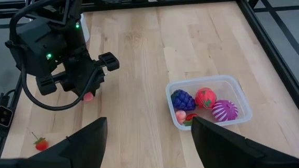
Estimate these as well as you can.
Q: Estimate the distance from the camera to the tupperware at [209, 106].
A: 38.0 cm
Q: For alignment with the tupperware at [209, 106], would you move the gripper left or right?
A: right
